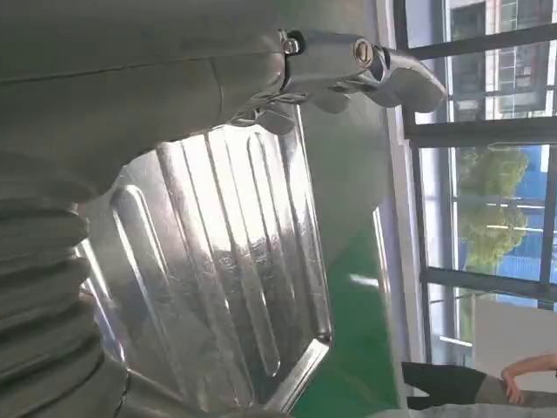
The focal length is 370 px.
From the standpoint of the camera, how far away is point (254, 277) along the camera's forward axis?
0.318m

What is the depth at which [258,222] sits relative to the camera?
32.2cm

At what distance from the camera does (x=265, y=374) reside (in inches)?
12.86

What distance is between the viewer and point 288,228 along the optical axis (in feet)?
1.151

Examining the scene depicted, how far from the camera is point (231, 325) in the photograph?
0.295 m

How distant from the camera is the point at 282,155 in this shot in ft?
1.103

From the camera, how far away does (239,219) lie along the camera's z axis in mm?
303

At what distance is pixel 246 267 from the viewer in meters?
0.310
